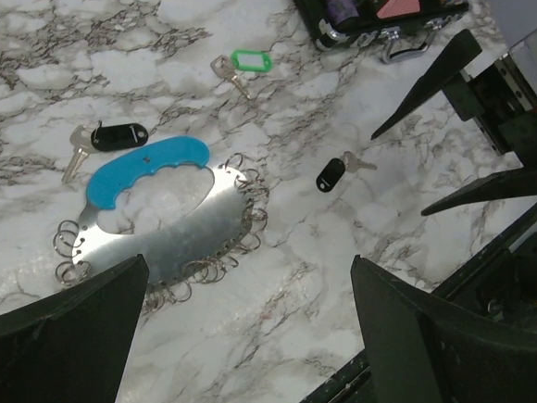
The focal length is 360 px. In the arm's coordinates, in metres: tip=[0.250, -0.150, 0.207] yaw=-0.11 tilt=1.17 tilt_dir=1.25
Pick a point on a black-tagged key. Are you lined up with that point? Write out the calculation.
Black-tagged key: pixel (113, 138)
Spot straight below the gripper: (162, 290)
Offset right in the picture: about -0.052 m
Offset up in the picture: about 0.128 m
Picture right, in the arm's axes = (cos(yaw), sin(yaw)) = (cos(-0.11), sin(-0.11)) = (0.994, -0.110)
Picture up, in the arm's axes = (-sin(yaw), cos(yaw)) = (0.110, 0.994)
Move = offset right * picture right + offset up * picture up = -0.052 * (0.994, -0.110) + 0.128 * (0.110, 0.994) = (-0.038, 0.133) m
Target = tip + move = (0.250, -0.150) + (-0.038, 0.133) = (0.212, -0.017) m
Distance to move = sqrt((-0.038)^2 + 0.133^2) = 0.138 m
Lined up (within 0.02 m)? 0.138 >= 0.02, so no
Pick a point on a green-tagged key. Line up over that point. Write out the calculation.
Green-tagged key: pixel (245, 62)
Spot straight below the gripper: (162, 290)
Offset right in the picture: about 0.069 m
Offset up in the picture: about 0.241 m
Picture right, in the arm's axes = (cos(yaw), sin(yaw)) = (cos(-0.11), sin(-0.11)) = (0.994, -0.110)
Picture up, in the arm's axes = (-sin(yaw), cos(yaw)) = (0.110, 0.994)
Move = offset right * picture right + offset up * picture up = 0.069 * (0.994, -0.110) + 0.241 * (0.110, 0.994) = (0.095, 0.232) m
Target = tip + move = (0.250, -0.150) + (0.095, 0.232) = (0.345, 0.082) m
Distance to move = sqrt(0.095^2 + 0.232^2) = 0.251 m
Lined up to begin with (within 0.02 m)? 0.251 >= 0.02, so no
